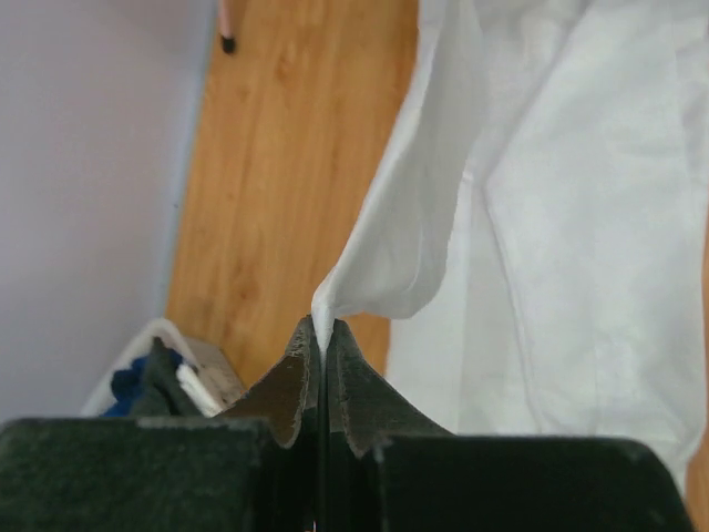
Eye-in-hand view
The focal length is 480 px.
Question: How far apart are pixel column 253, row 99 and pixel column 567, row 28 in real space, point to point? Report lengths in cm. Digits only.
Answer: 40

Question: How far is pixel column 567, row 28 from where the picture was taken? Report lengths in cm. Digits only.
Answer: 46

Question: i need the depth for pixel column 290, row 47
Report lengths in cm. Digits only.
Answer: 65

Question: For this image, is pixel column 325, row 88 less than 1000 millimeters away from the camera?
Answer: Yes

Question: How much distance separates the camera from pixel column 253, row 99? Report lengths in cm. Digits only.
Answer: 67

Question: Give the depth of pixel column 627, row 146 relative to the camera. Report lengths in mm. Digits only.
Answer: 429

